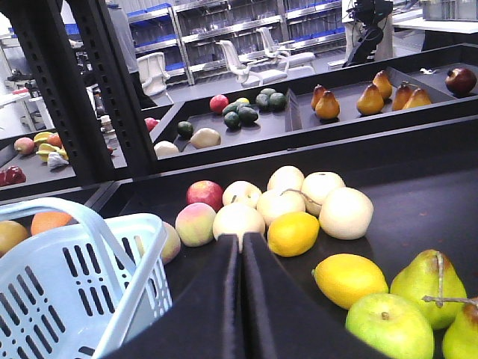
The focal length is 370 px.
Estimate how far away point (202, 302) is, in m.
0.077
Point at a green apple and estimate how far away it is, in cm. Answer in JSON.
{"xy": [382, 319], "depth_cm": 35.0}
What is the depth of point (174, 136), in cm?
134.0
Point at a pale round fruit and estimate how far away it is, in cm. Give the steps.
Position in the image: (347, 209)
Edge pixels: (338, 238), (354, 189)
Apparent span = sqrt((354 - 338)^2 + (238 - 189)^2) = 52 px
Actual span ≈ 8.0 cm
Depth = focal length * actual span / apparent span = 370 * 8.0 / 52 = 56.9 cm
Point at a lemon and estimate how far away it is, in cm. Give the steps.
Position in the image: (346, 277)
Edge pixels: (321, 290), (377, 266)
Apparent span = sqrt((377 - 321)^2 + (290 - 266)^2) = 61 px
Actual span ≈ 7.3 cm
Depth = focal length * actual span / apparent span = 370 * 7.3 / 61 = 44.3 cm
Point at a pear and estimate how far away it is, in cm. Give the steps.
Position in the image: (370, 104)
Edge pixels: (361, 94), (382, 108)
Apparent span = sqrt((382 - 361)^2 + (108 - 94)^2) = 25 px
Actual span ≈ 7.2 cm
Depth = focal length * actual span / apparent span = 370 * 7.2 / 25 = 106.6 cm
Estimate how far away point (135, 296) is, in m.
0.335
